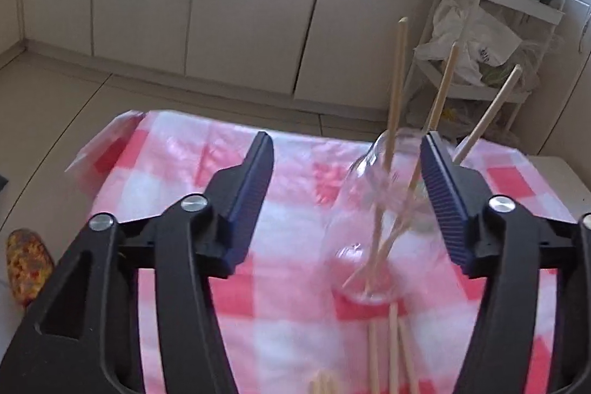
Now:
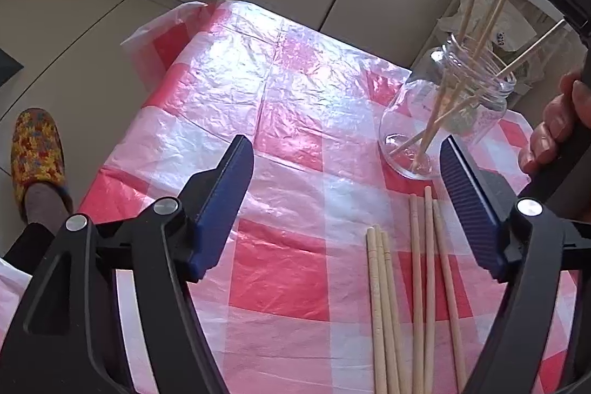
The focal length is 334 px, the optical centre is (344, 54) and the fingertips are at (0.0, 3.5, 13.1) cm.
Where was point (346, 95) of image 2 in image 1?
[286, 206]
